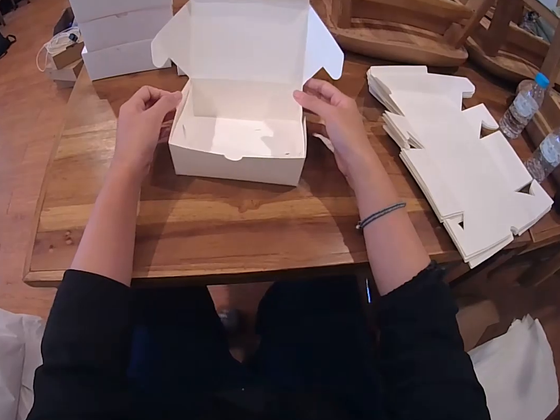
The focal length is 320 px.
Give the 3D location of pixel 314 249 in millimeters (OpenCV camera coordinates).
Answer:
(42, 47, 386)

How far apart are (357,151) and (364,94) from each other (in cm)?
24.2

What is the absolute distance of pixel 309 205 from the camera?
421mm

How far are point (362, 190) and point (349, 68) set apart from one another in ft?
1.100

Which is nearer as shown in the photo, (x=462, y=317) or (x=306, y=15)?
(x=306, y=15)

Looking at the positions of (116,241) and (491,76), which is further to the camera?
(491,76)

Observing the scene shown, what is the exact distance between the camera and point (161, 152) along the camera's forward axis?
42.1 centimetres

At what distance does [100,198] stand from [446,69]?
2.461 ft

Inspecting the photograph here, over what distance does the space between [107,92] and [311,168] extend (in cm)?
37.9

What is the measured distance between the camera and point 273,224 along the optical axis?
39.8 centimetres

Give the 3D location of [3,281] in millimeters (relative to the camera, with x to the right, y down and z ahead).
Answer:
(-1134, 286, 946)

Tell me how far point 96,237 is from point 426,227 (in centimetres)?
42.1

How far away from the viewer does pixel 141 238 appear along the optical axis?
0.366 m

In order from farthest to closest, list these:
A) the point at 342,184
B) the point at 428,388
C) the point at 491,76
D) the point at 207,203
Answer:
the point at 491,76, the point at 342,184, the point at 207,203, the point at 428,388

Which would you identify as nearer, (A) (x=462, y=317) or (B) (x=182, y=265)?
(B) (x=182, y=265)

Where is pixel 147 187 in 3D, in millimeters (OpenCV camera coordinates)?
(-177, -31, 407)

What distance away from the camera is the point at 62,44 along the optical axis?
1247 mm

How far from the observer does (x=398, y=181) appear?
1.533 feet

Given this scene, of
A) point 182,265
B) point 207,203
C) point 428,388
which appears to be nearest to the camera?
point 428,388

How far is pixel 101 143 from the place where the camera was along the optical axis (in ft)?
1.398

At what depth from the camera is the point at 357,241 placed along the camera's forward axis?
39.5 cm

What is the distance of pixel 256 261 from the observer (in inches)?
14.67

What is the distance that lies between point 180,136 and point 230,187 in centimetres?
11.5
